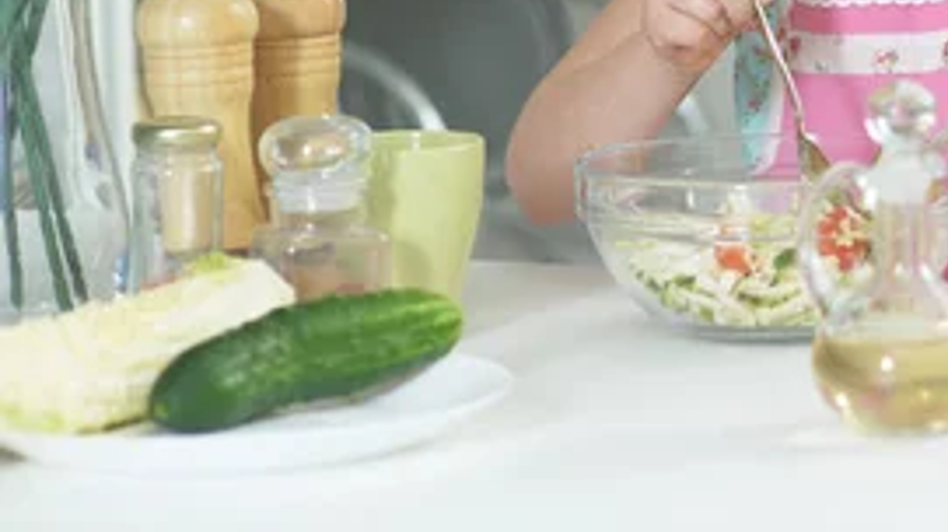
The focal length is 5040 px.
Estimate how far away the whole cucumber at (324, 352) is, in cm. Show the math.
Endpoints: (150, 394), (462, 314)
Actual size ≈ 16.0 cm
Size in the image = √((462 − 150)² + (394 − 314)²) = 322 px
Distance = focal length × actual size / size in the image = 5040 × 16.0 / 322 = 250.4 cm
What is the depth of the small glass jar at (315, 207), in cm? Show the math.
Endpoints: (322, 115), (322, 297)
Actual size ≈ 9.6 cm
Size in the image = 297 − 115 = 182 px
Distance = focal length × actual size / size in the image = 5040 × 9.6 / 182 = 265.8 cm
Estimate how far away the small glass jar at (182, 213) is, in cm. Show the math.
Endpoints: (170, 117), (172, 279)
Actual size ≈ 8.4 cm
Size in the image = √((172 − 170)² + (279 − 117)²) = 162 px
Distance = focal length × actual size / size in the image = 5040 × 8.4 / 162 = 261.3 cm
